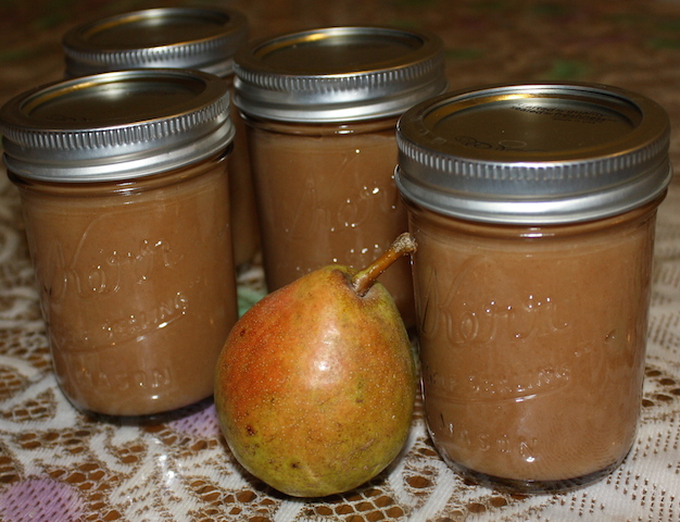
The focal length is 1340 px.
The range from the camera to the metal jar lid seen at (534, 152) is 34.2 cm.
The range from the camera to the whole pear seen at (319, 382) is 35.7 cm.
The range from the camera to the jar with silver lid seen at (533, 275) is 34.8 cm.
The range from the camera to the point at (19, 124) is 39.1 cm.
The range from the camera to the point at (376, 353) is 36.4 cm.
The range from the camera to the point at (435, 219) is 35.6 cm.
